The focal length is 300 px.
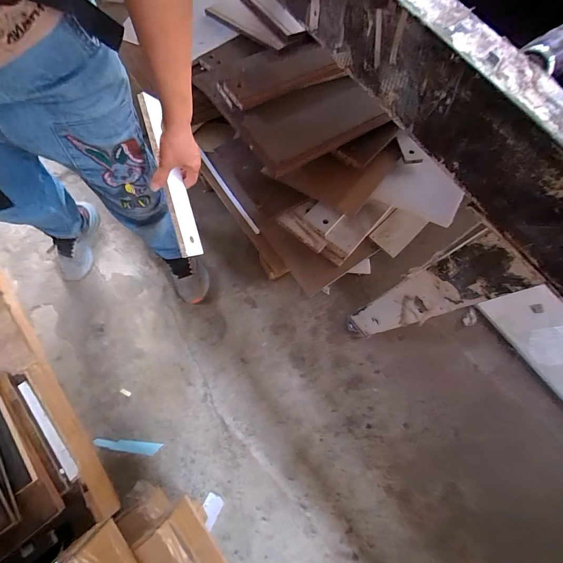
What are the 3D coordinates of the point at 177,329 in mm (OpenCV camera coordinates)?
(-350, 162, 1011)

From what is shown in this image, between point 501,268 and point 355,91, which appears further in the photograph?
point 355,91

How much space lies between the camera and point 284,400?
36.75 inches

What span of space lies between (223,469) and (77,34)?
3.274 feet

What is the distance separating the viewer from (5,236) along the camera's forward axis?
111.5cm

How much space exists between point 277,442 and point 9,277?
108.8cm

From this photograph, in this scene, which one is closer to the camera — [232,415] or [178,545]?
[178,545]

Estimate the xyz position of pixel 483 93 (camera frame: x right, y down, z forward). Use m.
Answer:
(0.173, -0.161, 0.257)

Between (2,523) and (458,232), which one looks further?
(458,232)

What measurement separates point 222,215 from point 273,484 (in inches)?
35.87

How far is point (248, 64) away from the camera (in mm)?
821

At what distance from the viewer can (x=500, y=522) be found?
80.9 cm

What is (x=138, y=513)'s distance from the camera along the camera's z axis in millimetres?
613

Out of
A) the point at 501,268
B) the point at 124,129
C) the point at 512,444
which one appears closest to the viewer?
the point at 501,268

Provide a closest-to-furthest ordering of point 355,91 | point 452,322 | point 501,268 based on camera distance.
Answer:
point 501,268
point 355,91
point 452,322

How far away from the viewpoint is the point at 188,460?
88.7 centimetres

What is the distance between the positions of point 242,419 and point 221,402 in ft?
0.28

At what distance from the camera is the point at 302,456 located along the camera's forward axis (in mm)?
883

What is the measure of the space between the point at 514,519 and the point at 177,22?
1.28 m

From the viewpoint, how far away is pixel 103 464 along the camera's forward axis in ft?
2.91

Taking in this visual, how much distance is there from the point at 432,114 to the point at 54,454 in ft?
2.85

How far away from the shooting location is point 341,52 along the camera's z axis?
1.214 ft

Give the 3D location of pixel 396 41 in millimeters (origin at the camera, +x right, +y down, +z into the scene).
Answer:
(115, -239, 299)
